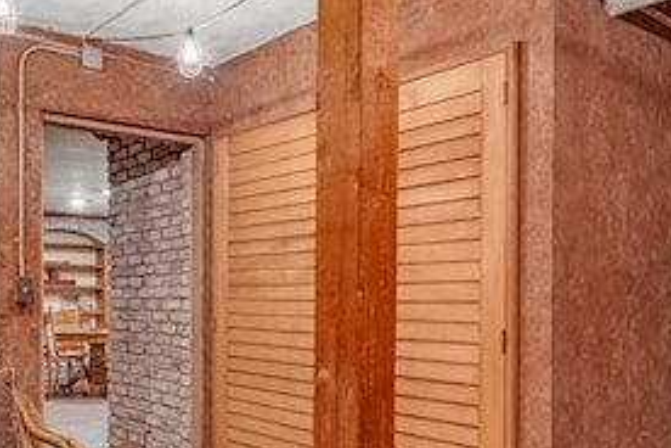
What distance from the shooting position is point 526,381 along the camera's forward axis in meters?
2.74

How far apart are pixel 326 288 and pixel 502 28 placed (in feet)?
4.80

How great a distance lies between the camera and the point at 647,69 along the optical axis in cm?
335

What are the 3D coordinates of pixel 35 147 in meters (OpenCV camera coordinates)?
(-1.49, -0.37, 3.58)

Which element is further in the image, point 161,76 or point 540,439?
point 161,76

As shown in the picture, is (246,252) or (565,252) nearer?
(565,252)

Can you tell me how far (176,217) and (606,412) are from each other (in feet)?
8.75

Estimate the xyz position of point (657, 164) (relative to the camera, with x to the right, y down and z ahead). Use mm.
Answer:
(1352, -232, 3377)

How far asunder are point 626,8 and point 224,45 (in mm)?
1955

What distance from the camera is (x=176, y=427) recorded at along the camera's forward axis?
440 centimetres

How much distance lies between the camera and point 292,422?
3.68 metres

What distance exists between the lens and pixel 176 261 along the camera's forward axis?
447 centimetres

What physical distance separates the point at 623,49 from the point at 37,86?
2633mm

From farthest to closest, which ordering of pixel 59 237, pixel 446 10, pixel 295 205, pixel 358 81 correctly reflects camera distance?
pixel 59 237
pixel 295 205
pixel 446 10
pixel 358 81

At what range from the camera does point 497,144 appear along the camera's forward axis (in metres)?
2.89

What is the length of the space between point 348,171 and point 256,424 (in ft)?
7.68

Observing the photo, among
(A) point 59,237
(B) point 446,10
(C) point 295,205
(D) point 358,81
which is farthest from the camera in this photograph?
(A) point 59,237

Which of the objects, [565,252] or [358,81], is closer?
[358,81]

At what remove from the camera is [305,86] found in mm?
3729

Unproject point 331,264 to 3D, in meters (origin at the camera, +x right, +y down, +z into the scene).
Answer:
(-0.02, 0.11, 1.97)

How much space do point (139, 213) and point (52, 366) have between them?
521 cm

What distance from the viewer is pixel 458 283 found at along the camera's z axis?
9.83ft

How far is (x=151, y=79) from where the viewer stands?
407cm
